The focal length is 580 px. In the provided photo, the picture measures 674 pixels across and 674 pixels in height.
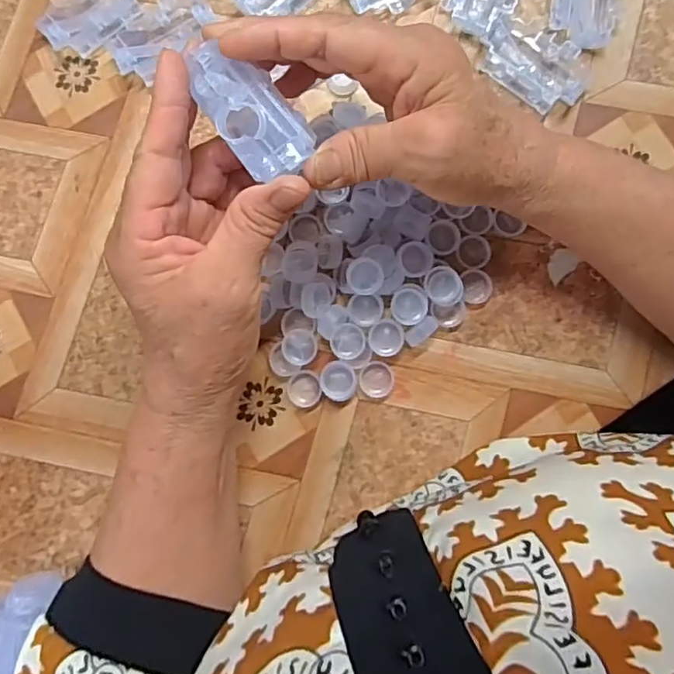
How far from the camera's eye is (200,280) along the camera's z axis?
24.5 cm

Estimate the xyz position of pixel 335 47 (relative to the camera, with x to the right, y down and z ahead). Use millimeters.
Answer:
(0, -122, 219)

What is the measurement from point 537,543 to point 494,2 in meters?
0.294

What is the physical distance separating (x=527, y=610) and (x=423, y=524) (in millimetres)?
68

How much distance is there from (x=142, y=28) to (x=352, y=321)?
227 millimetres

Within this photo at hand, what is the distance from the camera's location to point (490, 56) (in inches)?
12.82

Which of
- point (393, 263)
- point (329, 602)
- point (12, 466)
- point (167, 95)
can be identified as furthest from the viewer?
point (12, 466)

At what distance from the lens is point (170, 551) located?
29.4 centimetres

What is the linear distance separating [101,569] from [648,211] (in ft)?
1.005

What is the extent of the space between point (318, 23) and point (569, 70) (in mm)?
193

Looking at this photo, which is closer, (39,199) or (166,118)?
(166,118)

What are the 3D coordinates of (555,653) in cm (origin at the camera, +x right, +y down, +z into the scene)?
(7.0, 9.5, 21.2)

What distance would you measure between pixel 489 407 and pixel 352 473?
0.089 m

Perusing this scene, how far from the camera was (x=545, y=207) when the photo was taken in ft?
0.866

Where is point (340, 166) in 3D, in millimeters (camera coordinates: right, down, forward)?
(2, -79, 246)

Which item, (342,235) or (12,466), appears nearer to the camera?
(342,235)

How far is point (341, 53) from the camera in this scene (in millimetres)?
221

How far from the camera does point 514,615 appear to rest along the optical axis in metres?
0.226

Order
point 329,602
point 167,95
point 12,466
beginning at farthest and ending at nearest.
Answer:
point 12,466 → point 329,602 → point 167,95

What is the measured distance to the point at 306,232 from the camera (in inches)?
13.63

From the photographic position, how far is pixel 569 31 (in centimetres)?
32.4

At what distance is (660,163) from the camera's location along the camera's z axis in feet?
1.093
